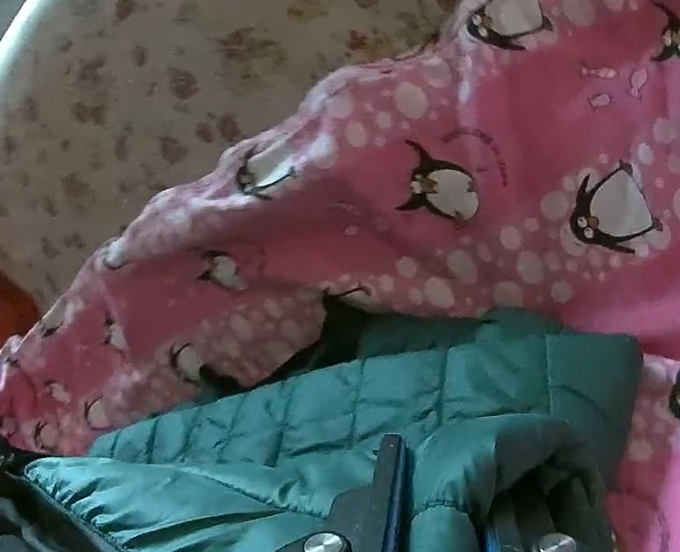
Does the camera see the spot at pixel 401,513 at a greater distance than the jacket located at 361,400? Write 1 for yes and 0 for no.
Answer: 0
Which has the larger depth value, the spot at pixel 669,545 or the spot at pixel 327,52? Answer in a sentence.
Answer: Looking at the spot at pixel 669,545 and the spot at pixel 327,52, the one further back is the spot at pixel 327,52.
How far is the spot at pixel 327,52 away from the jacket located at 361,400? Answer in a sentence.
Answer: distance from the spot at pixel 327,52 to the jacket located at 361,400 is roughly 23.5 cm
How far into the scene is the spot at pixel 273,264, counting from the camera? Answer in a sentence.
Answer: The spot at pixel 273,264 appears at a camera distance of 35.1 cm.
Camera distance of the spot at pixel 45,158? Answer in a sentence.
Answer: From the viewpoint of this photo, the spot at pixel 45,158 is 46.6 cm away.
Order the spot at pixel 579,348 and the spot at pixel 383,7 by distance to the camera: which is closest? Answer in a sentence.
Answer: Looking at the spot at pixel 579,348 and the spot at pixel 383,7, what sits nearer the lens is the spot at pixel 579,348.
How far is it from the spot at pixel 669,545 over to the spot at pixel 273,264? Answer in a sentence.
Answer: distance from the spot at pixel 669,545 to the spot at pixel 273,264 is roughly 30.3 cm
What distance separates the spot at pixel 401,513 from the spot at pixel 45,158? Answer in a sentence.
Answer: distance from the spot at pixel 401,513 to the spot at pixel 45,158 is roughly 54.7 cm
